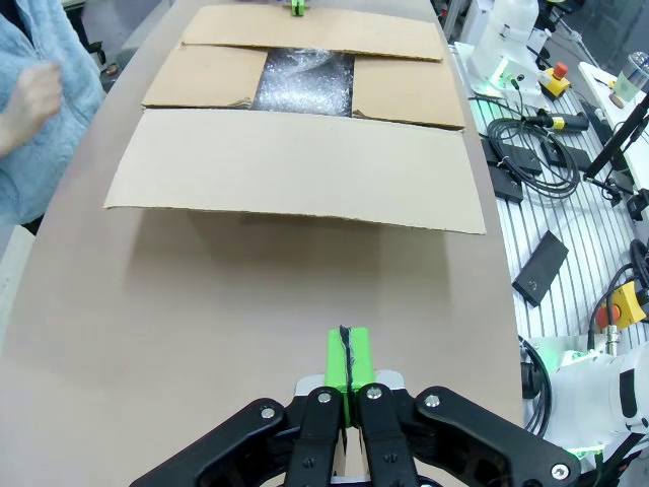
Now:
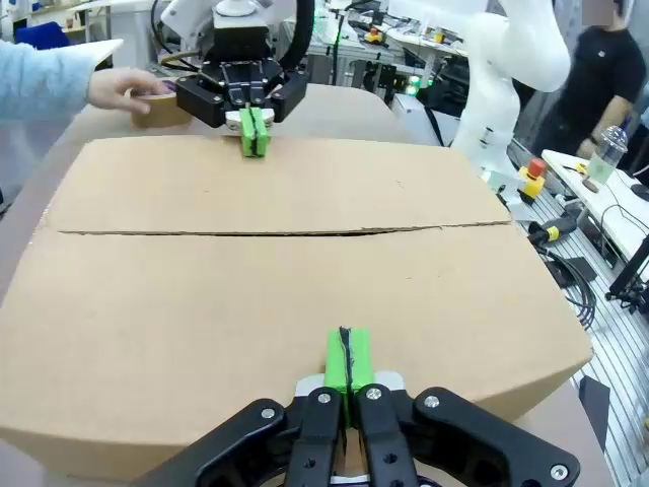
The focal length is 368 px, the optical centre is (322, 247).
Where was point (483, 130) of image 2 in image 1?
[502, 26]
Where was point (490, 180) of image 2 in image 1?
[507, 67]
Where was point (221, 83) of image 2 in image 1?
out of view
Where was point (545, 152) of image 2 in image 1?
[581, 64]
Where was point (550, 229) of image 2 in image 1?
[555, 118]
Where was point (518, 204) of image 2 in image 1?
[536, 95]
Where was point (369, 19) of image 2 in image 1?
out of view
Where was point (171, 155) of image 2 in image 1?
[250, 15]
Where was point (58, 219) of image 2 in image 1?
[186, 41]
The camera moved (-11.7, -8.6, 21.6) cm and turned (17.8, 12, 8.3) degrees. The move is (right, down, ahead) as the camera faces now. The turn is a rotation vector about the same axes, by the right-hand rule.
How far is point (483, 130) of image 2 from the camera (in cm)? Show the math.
In image 1: (502, 26)
Lens distortion: too large to triangulate
Depth by eye ~ 63.2 cm
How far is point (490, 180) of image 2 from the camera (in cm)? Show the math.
In image 1: (507, 67)
Lens distortion: too large to triangulate
Depth by eye ~ 68.9 cm
